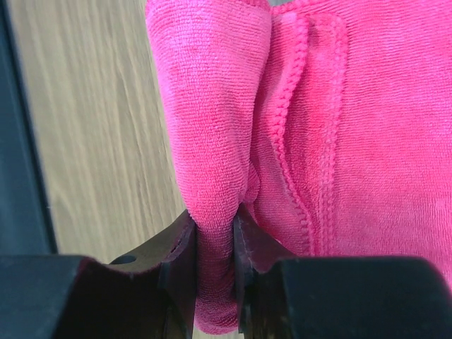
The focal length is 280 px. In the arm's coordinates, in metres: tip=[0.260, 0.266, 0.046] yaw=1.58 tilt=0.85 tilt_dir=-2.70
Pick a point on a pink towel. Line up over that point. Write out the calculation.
Pink towel: pixel (308, 107)
Where the gripper would land: (230, 201)
Offset right in the picture ≈ 0.044 m
Offset up in the picture ≈ 0.051 m
Picture right, in the arm's axes = (cos(yaw), sin(yaw)) = (cos(1.58), sin(1.58)) = (-0.009, 1.000)
Picture up, in the arm's axes = (-sin(yaw), cos(yaw)) = (-1.000, -0.009)
Move = offset right × picture right + offset up × picture up = 0.044 × (-0.009, 1.000) + 0.051 × (-1.000, -0.009) = (-0.051, 0.044) m
Goal = tip + move = (0.260, 0.266) + (-0.051, 0.044) = (0.209, 0.310) m
Distance to move = √((-0.051)² + 0.044²) = 0.067 m
Lined up already (within 0.02 m)? 0.067 ≥ 0.02, so no
